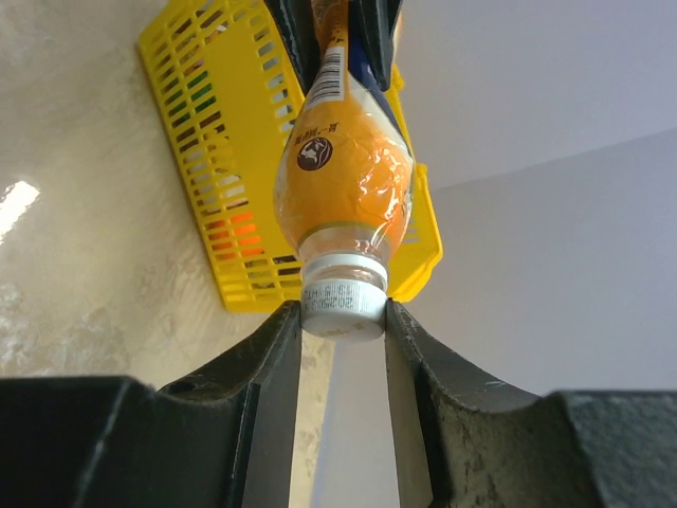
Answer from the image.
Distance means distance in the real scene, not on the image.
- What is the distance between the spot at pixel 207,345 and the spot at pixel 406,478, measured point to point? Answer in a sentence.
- The estimated distance from the spot at pixel 406,478 to the spot at pixel 207,345 is 0.490 m.
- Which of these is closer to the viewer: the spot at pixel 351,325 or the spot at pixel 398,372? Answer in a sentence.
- For the spot at pixel 351,325 versus the spot at pixel 398,372, closer to the camera is the spot at pixel 398,372.
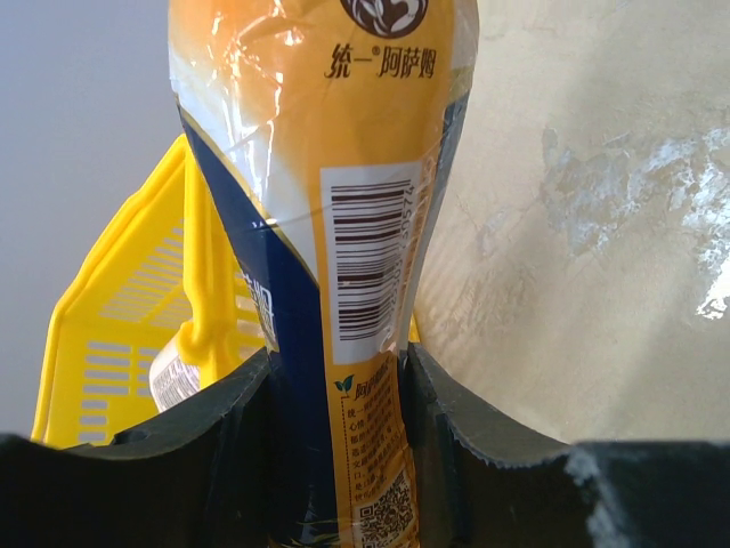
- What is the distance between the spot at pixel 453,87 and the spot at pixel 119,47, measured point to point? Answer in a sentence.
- The estimated distance from the spot at pixel 119,47 to the spot at pixel 453,87 is 0.548 m.
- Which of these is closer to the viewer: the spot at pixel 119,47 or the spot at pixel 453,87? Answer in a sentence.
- For the spot at pixel 119,47 versus the spot at pixel 453,87, closer to the camera is the spot at pixel 453,87.
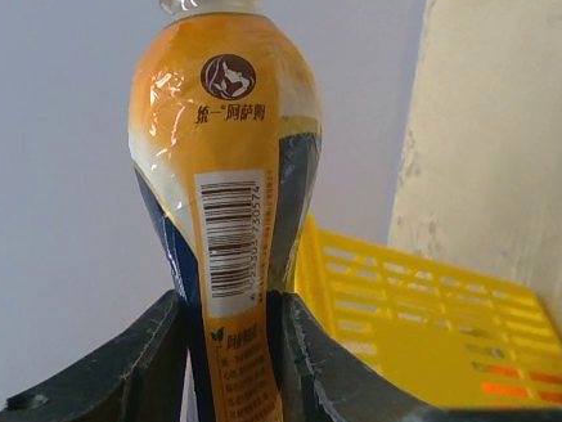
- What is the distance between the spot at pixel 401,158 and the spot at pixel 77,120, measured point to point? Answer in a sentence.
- The estimated distance from the spot at pixel 77,120 to the spot at pixel 401,158 is 0.431 m.
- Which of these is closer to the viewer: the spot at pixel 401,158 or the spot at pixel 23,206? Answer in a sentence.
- For the spot at pixel 401,158 versus the spot at pixel 23,206, closer to the camera is the spot at pixel 23,206.
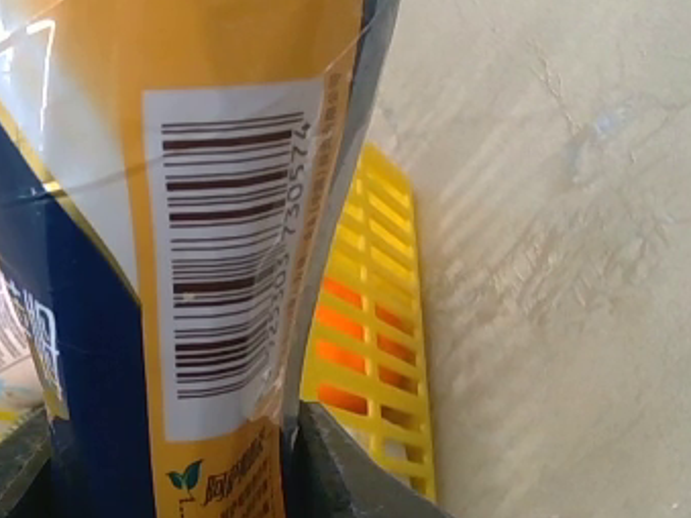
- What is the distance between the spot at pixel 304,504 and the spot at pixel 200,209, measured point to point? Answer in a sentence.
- The estimated distance from the spot at pixel 200,209 to the spot at pixel 304,504 is 0.039 m.
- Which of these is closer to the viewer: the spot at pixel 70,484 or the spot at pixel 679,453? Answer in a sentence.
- For the spot at pixel 70,484 versus the spot at pixel 679,453, closer to the camera is the spot at pixel 70,484.
